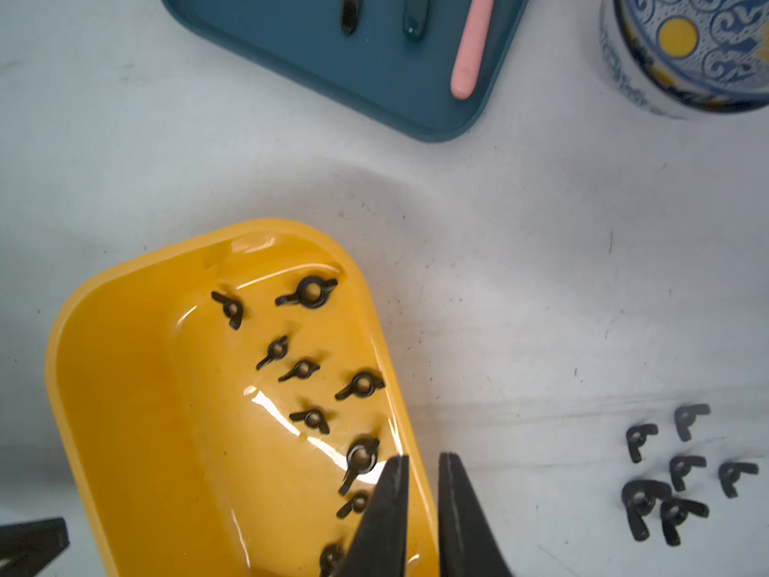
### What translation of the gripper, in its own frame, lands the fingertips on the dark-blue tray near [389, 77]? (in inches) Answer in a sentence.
1.1 inches to the left, 4.3 inches up and 7.3 inches forward to get there.

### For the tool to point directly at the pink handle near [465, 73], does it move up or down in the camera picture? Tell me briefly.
Up in the wrist-cam view.

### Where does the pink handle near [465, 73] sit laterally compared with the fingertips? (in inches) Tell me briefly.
From here, 0.9 inches to the right.

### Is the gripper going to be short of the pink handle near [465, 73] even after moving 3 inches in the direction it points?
Yes

